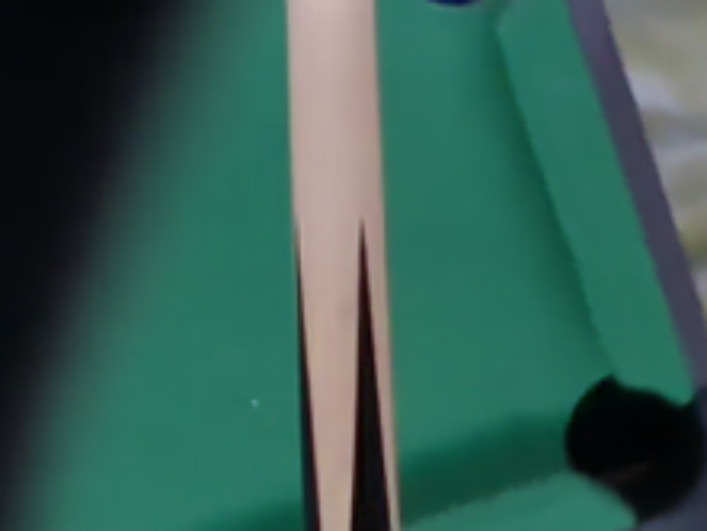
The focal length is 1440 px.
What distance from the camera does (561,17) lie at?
380mm

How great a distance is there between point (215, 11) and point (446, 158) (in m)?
0.074

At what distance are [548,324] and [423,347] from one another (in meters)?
0.036

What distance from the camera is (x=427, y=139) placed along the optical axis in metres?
0.402

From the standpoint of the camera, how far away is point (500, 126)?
1.317 feet

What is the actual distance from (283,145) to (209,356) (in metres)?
0.063

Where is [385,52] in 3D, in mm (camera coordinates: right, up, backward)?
(9, 59, -406)

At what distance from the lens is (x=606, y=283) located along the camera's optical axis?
39.1 cm

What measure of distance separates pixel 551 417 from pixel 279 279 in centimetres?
8.7

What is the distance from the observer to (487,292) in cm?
40.8

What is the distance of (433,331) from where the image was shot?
409mm

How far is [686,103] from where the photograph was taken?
1.499ft

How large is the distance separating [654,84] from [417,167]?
0.097 metres

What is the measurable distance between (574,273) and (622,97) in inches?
2.07

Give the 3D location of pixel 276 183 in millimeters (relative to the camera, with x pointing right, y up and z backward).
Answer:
(-21, 23, -403)

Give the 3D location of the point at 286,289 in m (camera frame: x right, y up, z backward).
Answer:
(-0.019, -0.007, -0.406)

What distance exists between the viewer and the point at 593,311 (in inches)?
15.46

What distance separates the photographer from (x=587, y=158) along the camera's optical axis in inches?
15.18
